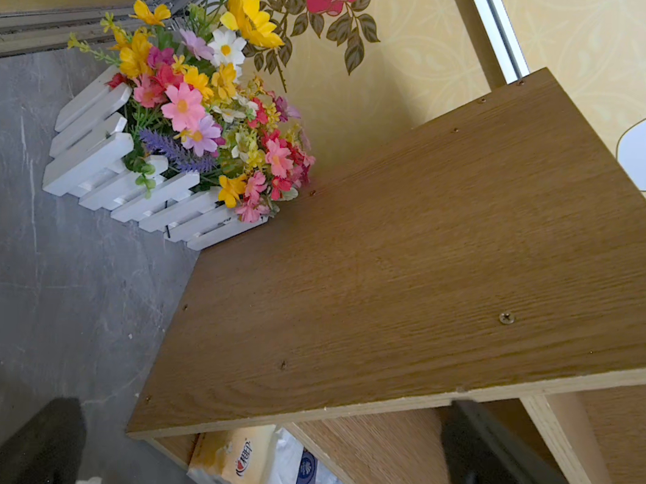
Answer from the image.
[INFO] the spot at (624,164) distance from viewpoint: 63.1 centimeters
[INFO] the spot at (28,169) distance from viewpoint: 33.0 centimeters
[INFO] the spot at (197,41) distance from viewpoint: 31.4 centimeters
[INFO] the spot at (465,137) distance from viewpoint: 37.2 centimeters
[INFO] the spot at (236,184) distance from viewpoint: 35.5 centimeters
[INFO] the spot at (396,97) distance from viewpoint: 66.3 centimeters
